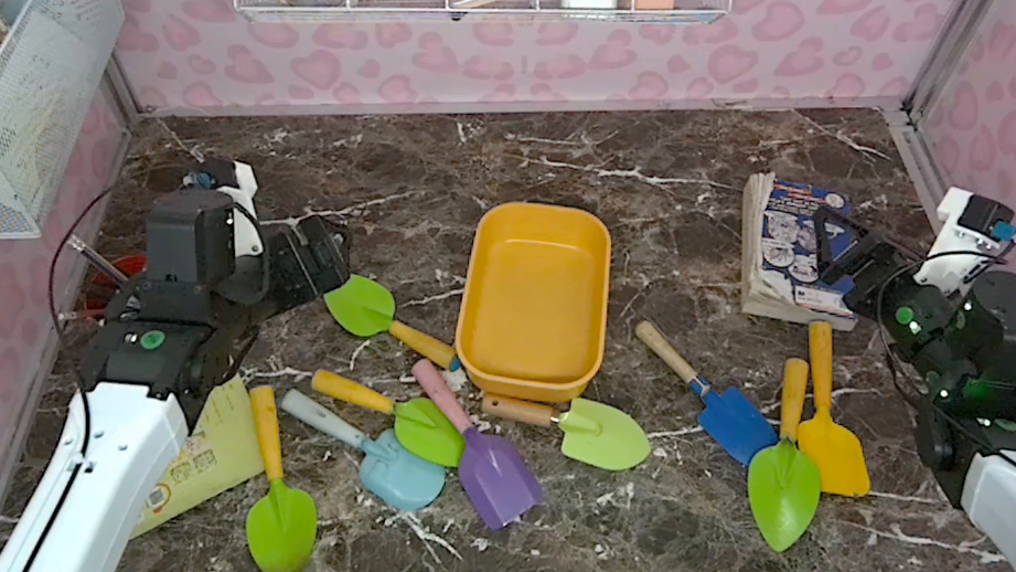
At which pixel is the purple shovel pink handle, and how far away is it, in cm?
(501, 484), 86.8 cm
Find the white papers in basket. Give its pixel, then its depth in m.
(38, 73), 0.874 m
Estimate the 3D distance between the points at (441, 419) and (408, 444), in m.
0.046
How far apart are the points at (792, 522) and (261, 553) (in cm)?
54.4
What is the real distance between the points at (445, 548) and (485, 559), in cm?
4.3
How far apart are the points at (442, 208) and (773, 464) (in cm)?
51.2
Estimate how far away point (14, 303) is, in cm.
100.0
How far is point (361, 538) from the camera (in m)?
0.848
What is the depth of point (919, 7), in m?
1.145
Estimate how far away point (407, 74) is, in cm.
123.6
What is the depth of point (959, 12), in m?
1.128
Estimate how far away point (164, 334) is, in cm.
56.0
